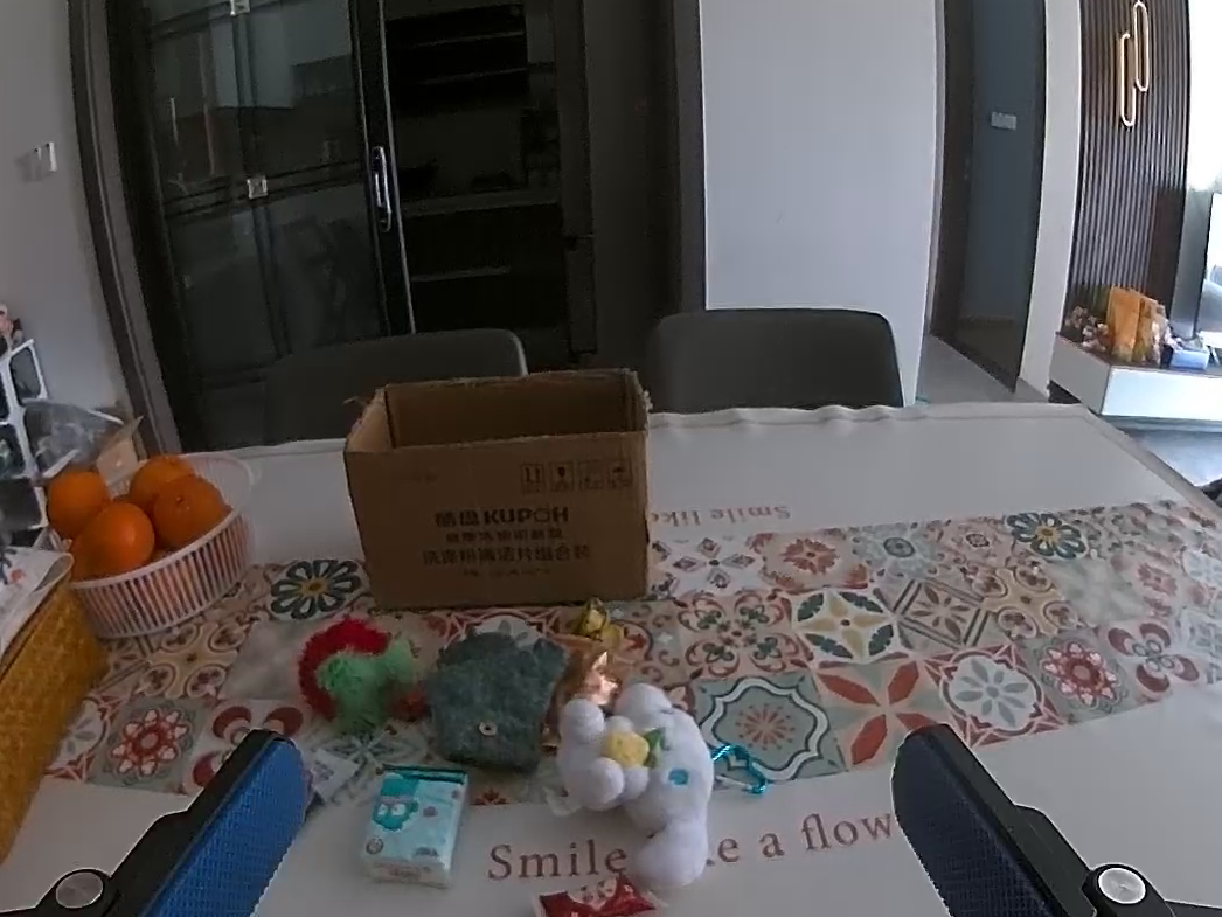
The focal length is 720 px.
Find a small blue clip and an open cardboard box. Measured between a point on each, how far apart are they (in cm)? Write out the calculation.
Small blue clip: at (740, 765), depth ≈ 44.1 cm
Open cardboard box: at (500, 500), depth ≈ 53.8 cm
Offset in the image plane ≈ 23.9 cm
Depth offset = 53.8 - 44.1 = 9.7 cm
Total distance = sqrt(offset in the image plane^2 + depth offset^2) = sqrt(23.9^2 + 9.7^2) = 25.8 cm
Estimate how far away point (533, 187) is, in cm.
328.9
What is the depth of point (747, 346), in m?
0.964
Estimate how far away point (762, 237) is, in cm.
158.4
